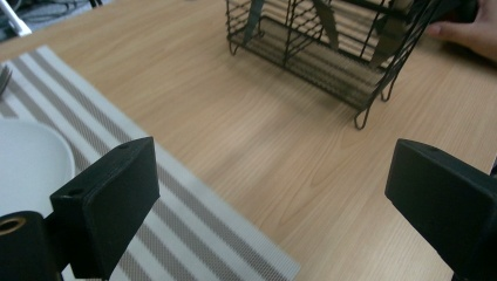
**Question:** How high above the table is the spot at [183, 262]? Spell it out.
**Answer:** Zero centimetres.

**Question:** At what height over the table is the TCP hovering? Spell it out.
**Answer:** Thirteen centimetres.

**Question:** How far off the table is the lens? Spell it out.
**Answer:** Twenty-two centimetres.

